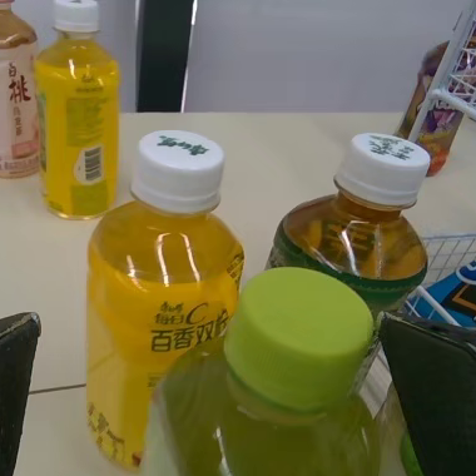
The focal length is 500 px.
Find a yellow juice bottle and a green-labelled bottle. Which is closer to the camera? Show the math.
Yellow juice bottle: pixel (75, 70), depth ≈ 33.6 cm
Green-labelled bottle: pixel (259, 471), depth ≈ 10.7 cm
Comparison: 10.7 < 33.6
Closer: green-labelled bottle
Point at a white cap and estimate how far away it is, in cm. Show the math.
Position in the image: (382, 170)
Endpoints: (346, 154), (421, 185)
Size in the image = √((421 − 346)² + (185 − 154)²) = 81 px
Actual size ≈ 2.9 cm
Distance from the camera = focal length × actual size / size in the image = 500 × 2.9 / 81 = 17.9 cm
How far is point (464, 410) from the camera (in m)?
0.074
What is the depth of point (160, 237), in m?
0.172
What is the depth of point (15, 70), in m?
0.392
